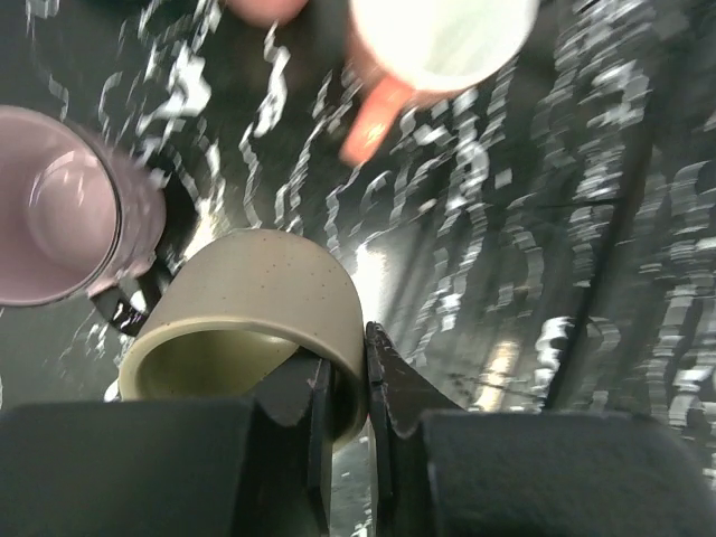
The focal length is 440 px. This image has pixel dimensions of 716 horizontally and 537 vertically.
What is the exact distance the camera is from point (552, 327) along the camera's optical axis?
1.086ft

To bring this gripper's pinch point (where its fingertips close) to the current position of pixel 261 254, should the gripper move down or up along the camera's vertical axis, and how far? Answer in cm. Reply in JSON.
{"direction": "up", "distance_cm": 2.4}

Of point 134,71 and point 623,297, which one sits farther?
point 623,297

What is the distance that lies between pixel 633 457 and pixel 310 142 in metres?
0.279

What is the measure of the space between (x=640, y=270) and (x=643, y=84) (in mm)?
138

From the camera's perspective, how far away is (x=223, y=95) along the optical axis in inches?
10.85

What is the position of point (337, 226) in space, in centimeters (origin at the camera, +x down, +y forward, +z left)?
(-3.1, 29.7, 1.5)

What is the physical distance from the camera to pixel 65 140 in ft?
0.792

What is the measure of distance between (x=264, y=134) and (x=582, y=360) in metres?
0.290

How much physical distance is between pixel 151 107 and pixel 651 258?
37.5 cm

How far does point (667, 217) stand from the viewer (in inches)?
13.15

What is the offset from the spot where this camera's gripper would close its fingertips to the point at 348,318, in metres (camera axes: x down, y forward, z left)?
(-0.007, -0.032, 0.001)

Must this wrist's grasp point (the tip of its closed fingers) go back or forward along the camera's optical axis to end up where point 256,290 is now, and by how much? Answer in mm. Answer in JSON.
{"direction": "back", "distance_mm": 43}

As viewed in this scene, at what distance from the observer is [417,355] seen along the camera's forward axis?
12.50 inches

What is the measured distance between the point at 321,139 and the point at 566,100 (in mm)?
178

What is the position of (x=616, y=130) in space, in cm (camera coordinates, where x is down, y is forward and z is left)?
(-10.5, 31.9, -19.0)

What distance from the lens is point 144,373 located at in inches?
4.58

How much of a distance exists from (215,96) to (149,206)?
0.277ft

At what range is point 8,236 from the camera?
26.6 cm

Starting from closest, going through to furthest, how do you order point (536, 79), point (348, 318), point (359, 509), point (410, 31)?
point (348, 318), point (410, 31), point (536, 79), point (359, 509)

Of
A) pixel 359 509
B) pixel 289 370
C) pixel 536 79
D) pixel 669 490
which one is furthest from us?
pixel 359 509

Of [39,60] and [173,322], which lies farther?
[39,60]

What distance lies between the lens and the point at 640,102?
1.046ft

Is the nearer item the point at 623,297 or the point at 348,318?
the point at 348,318

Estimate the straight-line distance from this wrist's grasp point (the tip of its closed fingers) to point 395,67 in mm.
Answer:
118

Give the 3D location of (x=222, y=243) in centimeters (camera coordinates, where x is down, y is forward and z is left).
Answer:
(-0.8, 12.6, 4.0)

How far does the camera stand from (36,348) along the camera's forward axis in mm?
278
